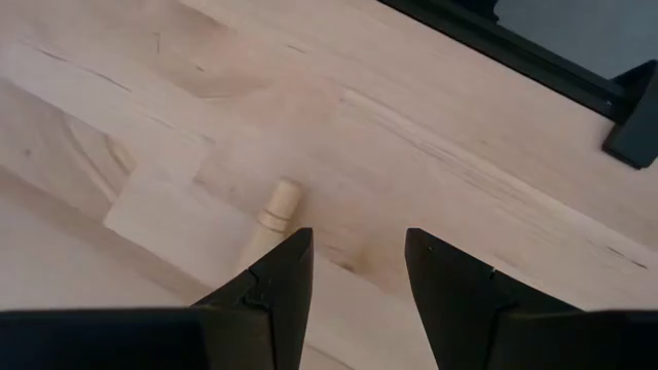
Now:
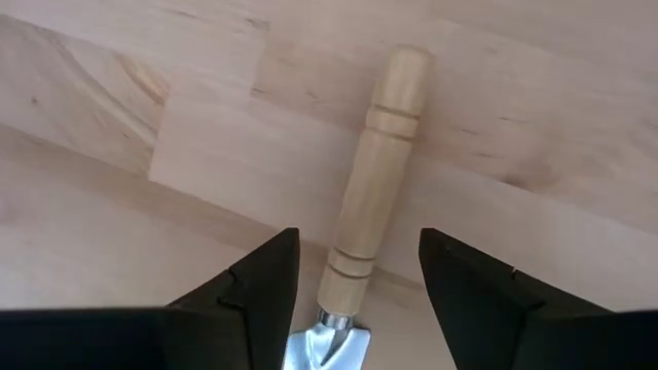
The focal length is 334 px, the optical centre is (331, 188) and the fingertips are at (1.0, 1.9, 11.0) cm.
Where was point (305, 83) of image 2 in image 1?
[230, 182]
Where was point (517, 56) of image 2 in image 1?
[356, 191]
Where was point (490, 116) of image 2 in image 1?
[336, 223]
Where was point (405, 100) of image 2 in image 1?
[281, 209]
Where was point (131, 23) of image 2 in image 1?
[121, 118]
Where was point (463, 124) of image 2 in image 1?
[319, 227]
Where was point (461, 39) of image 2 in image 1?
[325, 176]
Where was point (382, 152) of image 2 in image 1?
[262, 238]
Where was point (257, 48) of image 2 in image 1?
[203, 154]
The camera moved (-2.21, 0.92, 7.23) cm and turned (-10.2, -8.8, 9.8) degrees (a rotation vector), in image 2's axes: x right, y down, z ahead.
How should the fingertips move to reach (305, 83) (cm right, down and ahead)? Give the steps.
In image 1: (230, 182)
Lens distortion: small
With the camera's turn undone = (230, 182) rotated by (10.2, 8.8, -9.8) degrees = (278, 136)
Shift in y = 136 − 83 = 53 px
Pixels from centre = 136 − 188 = -52 px
Depth = (focal length × move down − pixels from centre × move ahead) ÷ shift = (334 × 0.92 − (-52) × 7.23) ÷ 53 = (307.28 − (-375.96)) ÷ 53 = 683.24 ÷ 53 = 12.9 cm
Right of the camera = (x − centre x) × depth ÷ focal length = (305 − 331) × 12.9 ÷ 334 = -1.0 cm
Down from the camera = (y − centre y) × depth ÷ focal length = (83 − 188) × 12.9 ÷ 334 = -4.1 cm
From the fingertips = (right, down, depth) − fingertips = (-1.0, -4.1, 12.9) − (1.0, 1.9, 11.0) = (-2.0, -6.0, 1.9) cm
Between the fingers? no
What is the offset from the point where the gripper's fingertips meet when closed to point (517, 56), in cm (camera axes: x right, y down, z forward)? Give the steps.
In image 1: (356, 191)
Lens distortion: small
With the camera's turn undone = (356, 191) rotated by (10.2, 8.8, -9.8) degrees = (404, 121)
Shift in x = 404 − 517 = -113 px
Pixels from centre = 404 − 331 = 73 px
Depth = (focal length × move right − pixels from centre × move ahead) ÷ shift = (334 × (-2.21) − 73 × 7.23) ÷ (-113) = (-738.14 − 527.79) ÷ (-113) = -1265.93 ÷ (-113) = 11.2 cm
Right of the camera = (x − centre x) × depth ÷ focal length = (517 − 331) × 11.2 ÷ 334 = 6.2 cm
Down from the camera = (y − centre y) × depth ÷ focal length = (56 − 188) × 11.2 ÷ 334 = -4.4 cm
From the fingertips = (right, down, depth) − fingertips = (6.2, -4.4, 11.2) − (1.0, 1.9, 11.0) = (5.2, -6.3, 0.2) cm
Between the fingers? no
